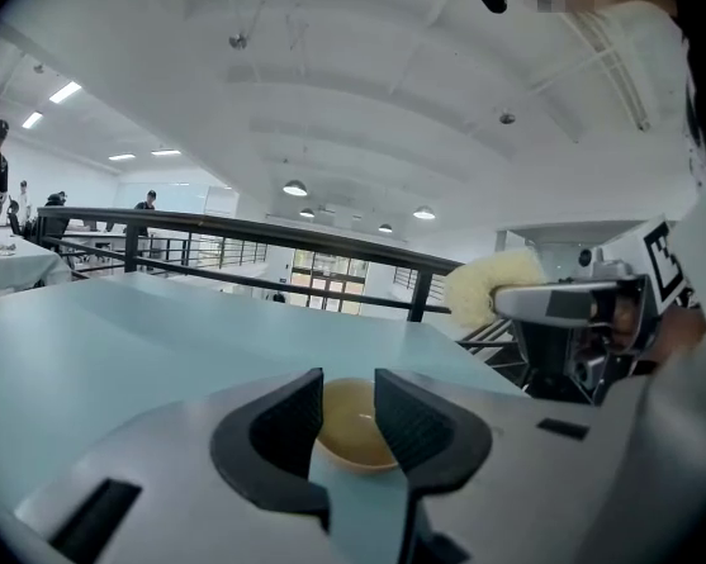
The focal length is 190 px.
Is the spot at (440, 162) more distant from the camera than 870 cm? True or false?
False.
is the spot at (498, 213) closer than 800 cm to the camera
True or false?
True.
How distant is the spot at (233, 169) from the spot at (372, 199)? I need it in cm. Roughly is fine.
446 cm.
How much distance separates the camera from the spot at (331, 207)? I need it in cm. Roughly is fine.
676 cm.
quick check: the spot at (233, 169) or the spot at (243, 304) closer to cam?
The spot at (243, 304).
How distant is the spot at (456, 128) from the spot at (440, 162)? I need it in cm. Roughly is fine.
114 cm.
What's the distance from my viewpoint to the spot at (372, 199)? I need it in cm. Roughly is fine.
646 cm.
